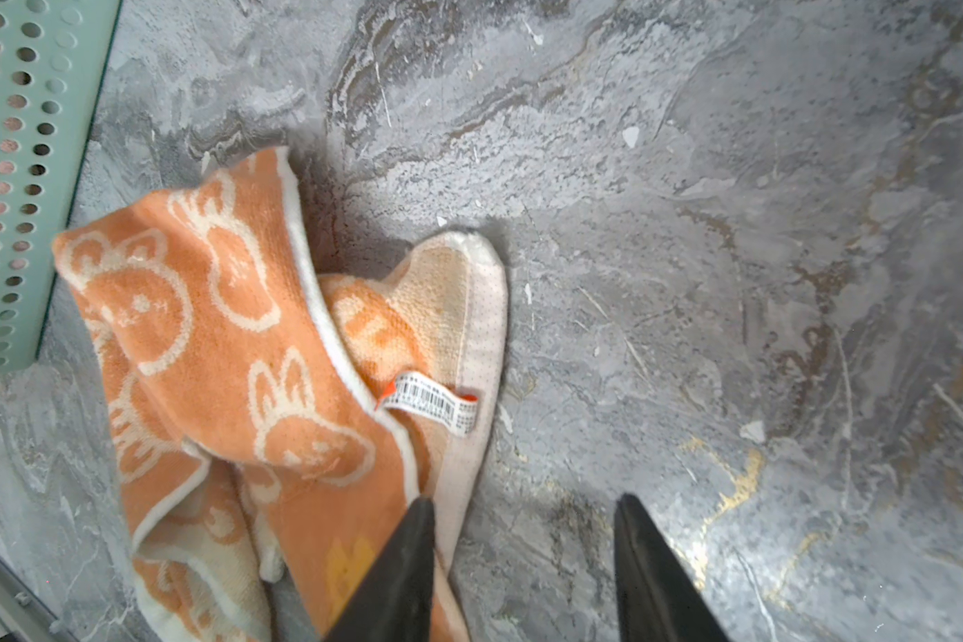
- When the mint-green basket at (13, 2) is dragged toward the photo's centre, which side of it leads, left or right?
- right
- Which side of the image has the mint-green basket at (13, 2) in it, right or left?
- left
